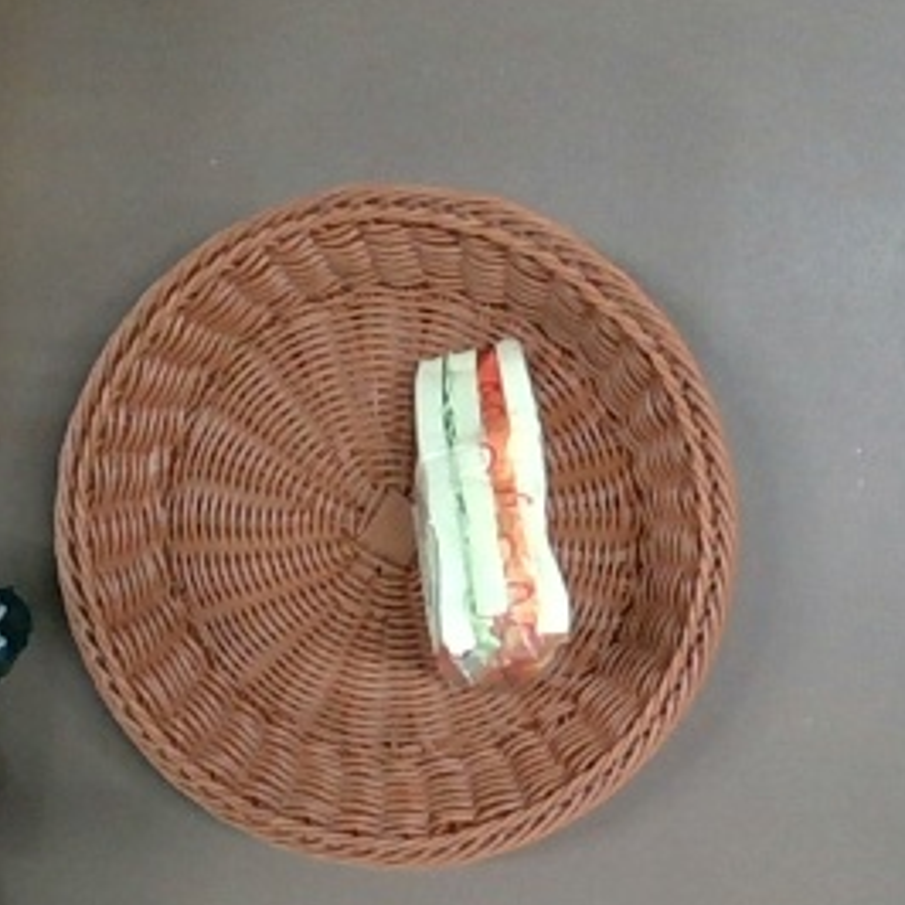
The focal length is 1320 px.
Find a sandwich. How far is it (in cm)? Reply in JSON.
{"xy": [491, 508], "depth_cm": 52.3}
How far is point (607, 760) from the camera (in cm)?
58.6
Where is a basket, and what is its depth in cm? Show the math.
Location: (216, 637)
Edges: (56, 527), (736, 527)
Span in pixels = 736 - 56 = 680 px
Real span ≈ 29.5 cm
Distance = focal length * real span / span in pixels = 1320 * 29.5 / 680 = 57.3 cm
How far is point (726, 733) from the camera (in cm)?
63.2
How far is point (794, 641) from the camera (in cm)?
62.2
